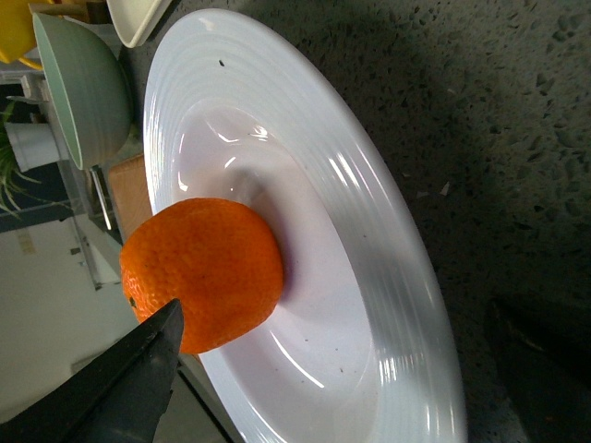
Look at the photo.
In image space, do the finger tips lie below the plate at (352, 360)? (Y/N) N.
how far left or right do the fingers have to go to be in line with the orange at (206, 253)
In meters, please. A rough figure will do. That's 0.05 m left.
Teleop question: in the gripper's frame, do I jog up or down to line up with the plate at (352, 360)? You'd move down.
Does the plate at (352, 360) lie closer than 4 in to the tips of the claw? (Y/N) Y
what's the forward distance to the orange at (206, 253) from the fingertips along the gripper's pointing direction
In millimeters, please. I'd say 53 mm.
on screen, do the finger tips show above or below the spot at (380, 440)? In the 2D image, the finger tips are above the spot at (380, 440).
